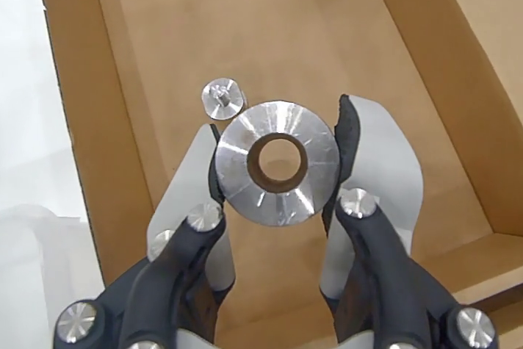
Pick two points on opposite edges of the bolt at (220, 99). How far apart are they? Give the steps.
Real span ≈ 2.3 cm
Edge pixels: (205, 110), (239, 88)
Apparent span = √((239 − 205)² + (110 − 88)²) = 40 px
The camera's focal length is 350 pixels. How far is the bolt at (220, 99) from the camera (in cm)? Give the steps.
Depth = focal length × real span ÷ apparent span = 350 × 2.3 ÷ 40 = 20.1 cm
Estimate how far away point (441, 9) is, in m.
0.196
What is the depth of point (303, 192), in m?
0.111
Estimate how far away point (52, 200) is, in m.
0.244
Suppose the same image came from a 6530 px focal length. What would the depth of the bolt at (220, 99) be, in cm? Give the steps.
Depth = focal length × real span ÷ apparent span = 6530 × 2.3 ÷ 40 = 375.5 cm
